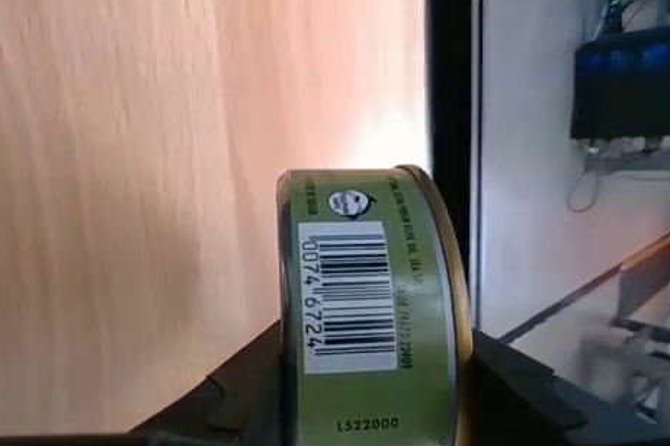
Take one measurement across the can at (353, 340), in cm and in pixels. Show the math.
Physical size ≈ 3.3 cm
Edge pixels: (284, 342), (471, 338)
Size in the image = √((471 - 284)² + (342 - 338)²) = 187 px
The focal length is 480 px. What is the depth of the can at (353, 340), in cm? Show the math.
Depth = focal length · physical size / size in the image = 480 · 3.3 / 187 = 8.5 cm
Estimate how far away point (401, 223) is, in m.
0.092
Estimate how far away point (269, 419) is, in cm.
7.2
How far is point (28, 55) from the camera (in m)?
0.125
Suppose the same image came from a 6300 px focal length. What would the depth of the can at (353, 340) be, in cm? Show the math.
Depth = focal length · physical size / size in the image = 6300 · 3.3 / 187 = 111.2 cm
